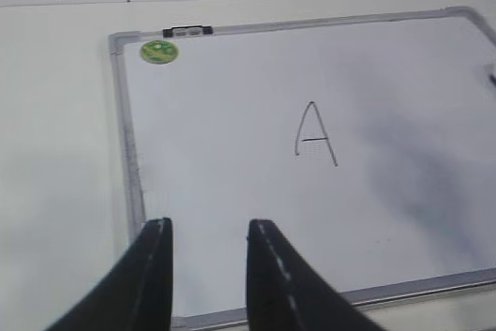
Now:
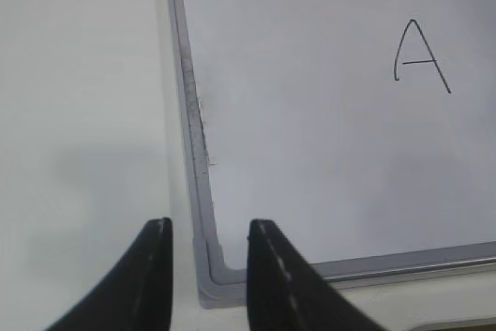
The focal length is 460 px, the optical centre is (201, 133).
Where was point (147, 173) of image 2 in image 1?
[95, 238]
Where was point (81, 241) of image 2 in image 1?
[38, 300]
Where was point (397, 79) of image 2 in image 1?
[297, 154]
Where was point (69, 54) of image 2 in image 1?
[25, 127]
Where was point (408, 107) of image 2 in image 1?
[304, 178]
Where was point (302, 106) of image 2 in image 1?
[223, 177]
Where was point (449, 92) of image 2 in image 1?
[336, 166]
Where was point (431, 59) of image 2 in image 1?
[324, 137]
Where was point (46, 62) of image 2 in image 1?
[4, 134]
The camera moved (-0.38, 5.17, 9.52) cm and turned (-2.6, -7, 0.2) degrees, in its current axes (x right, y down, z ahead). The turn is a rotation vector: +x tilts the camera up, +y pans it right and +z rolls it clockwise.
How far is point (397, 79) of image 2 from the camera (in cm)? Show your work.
Match in image 1: (297, 154)
Lens distortion: small
With the camera's turn undone = (297, 154) rotated by (2.6, 7, -0.2) degrees = (357, 133)
Shift in y = 133 − 79 = 54 px
Pixels from centre = 133 − 133 = 0 px
Depth = (focal length × move down − pixels from centre × move ahead) / shift = (460 × 5.17 − 0 × 9.52) / 54 = (2378.2 − 0) / 54 = 2378.2 / 54 = 44.0 cm
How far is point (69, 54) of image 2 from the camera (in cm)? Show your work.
Match in image 1: (25, 127)
Lens distortion: small
With the camera's turn undone = (25, 127) rotated by (2.6, 7, -0.2) degrees = (87, 107)
Shift in y = 107 − 54 = 53 px
Pixels from centre = 107 − 133 = -26 px
Depth = (focal length × move down − pixels from centre × move ahead) / shift = (460 × 5.17 − (-26) × 9.52) / 53 = (2378.2 − (-247.52)) / 53 = 2625.72 / 53 = 49.5 cm
